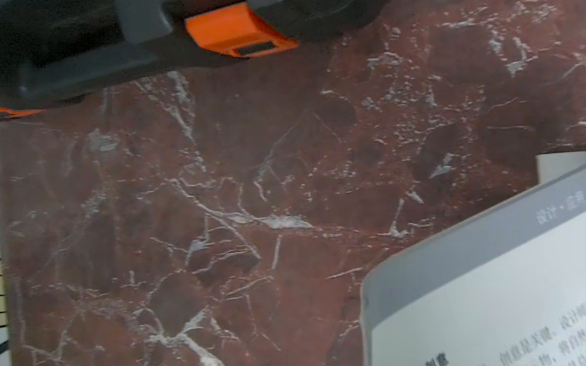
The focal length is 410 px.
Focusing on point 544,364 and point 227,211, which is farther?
point 227,211

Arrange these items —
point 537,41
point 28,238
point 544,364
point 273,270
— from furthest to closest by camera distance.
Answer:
point 28,238
point 273,270
point 537,41
point 544,364

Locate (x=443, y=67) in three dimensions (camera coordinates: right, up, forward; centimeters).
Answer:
(8.2, 5.8, 21.0)

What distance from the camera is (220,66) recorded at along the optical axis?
0.875ft

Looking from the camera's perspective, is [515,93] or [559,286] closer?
[559,286]

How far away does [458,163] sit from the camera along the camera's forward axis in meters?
0.209

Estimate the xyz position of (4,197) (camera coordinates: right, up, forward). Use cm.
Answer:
(-24.5, -1.0, 41.2)

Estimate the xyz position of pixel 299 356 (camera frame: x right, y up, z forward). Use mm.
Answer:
(7, -101, 266)

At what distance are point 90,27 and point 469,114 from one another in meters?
0.250

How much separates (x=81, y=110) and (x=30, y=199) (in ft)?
0.306

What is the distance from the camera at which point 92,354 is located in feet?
1.194

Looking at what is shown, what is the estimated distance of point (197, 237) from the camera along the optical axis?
304 mm

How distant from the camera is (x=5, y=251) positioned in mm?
414

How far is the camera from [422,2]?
8.43 inches

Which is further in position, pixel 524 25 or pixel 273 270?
pixel 273 270

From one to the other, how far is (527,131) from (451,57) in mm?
54

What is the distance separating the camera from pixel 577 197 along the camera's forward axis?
0.463 ft

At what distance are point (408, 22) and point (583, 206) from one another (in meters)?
0.129

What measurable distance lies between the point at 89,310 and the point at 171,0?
0.256 m

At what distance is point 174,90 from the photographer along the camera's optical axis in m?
0.308

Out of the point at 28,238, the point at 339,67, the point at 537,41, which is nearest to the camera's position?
the point at 537,41

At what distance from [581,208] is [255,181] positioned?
7.44 inches

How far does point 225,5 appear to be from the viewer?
201 millimetres
